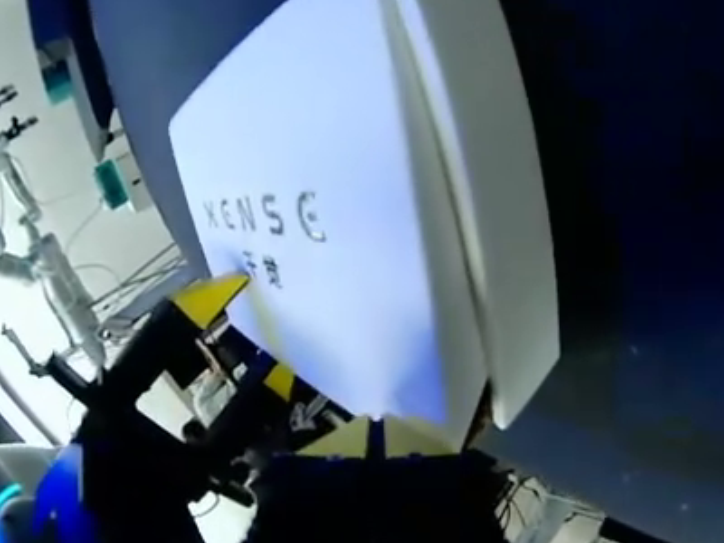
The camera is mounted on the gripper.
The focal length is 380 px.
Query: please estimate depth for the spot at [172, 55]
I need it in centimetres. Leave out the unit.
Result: 25.1
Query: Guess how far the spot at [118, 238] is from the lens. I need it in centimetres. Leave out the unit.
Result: 253.0
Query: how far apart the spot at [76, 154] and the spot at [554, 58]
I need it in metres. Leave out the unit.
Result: 3.103
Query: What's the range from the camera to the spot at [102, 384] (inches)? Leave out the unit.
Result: 5.3
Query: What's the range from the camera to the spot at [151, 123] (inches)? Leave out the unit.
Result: 15.3
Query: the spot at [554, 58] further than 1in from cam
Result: Yep
